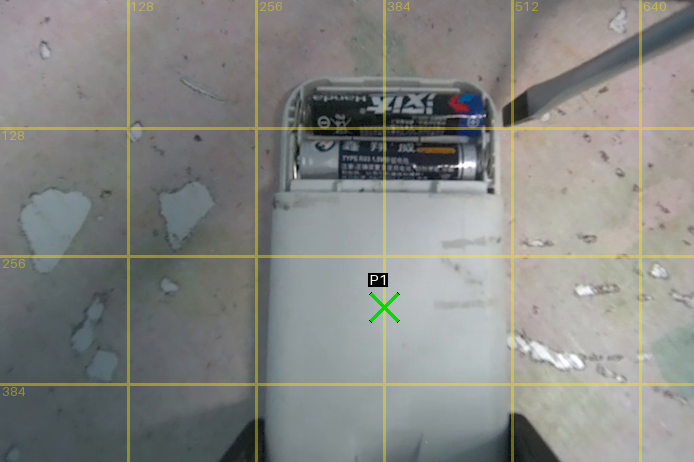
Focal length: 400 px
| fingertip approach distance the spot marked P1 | 0.6 centimetres |
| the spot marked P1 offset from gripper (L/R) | 0.1 centimetres to the right |
